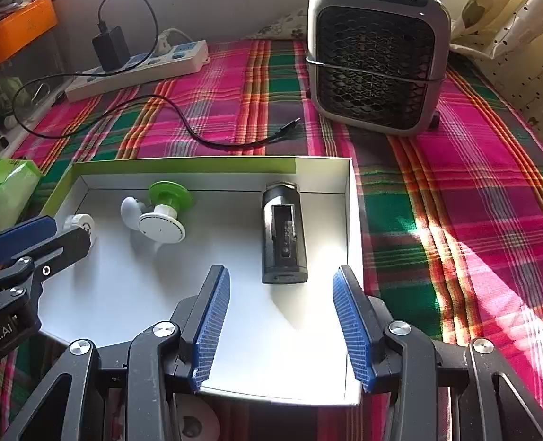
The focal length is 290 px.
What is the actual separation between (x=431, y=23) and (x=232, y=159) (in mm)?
175

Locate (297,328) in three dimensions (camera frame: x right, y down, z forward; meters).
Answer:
(0.014, 0.061, 0.158)

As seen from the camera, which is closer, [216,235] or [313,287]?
[313,287]

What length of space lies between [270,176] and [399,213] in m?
0.097

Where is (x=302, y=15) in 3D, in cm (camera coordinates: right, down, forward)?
(4.8, -32.7, 38.1)

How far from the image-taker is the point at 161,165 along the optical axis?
0.681 ft

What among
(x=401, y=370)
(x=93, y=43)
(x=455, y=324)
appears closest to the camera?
(x=401, y=370)

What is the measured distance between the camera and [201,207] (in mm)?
214

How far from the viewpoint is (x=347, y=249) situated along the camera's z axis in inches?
7.16

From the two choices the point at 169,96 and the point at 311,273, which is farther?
the point at 169,96

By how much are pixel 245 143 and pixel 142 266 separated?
14.0 cm

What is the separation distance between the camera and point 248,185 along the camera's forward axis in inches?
8.37

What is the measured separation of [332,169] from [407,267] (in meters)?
0.082

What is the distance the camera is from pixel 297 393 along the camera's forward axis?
0.445 ft

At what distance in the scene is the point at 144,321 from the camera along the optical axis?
0.546 ft

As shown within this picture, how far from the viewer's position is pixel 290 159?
0.620ft

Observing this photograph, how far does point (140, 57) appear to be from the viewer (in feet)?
1.268

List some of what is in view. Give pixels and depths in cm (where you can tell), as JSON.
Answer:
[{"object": "tape roll", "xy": [197, 427], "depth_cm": 11.3}, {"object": "small grey fan", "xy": [375, 57], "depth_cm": 18.9}, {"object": "white cap", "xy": [79, 224]}, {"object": "white ball", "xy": [130, 210], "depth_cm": 19.5}]
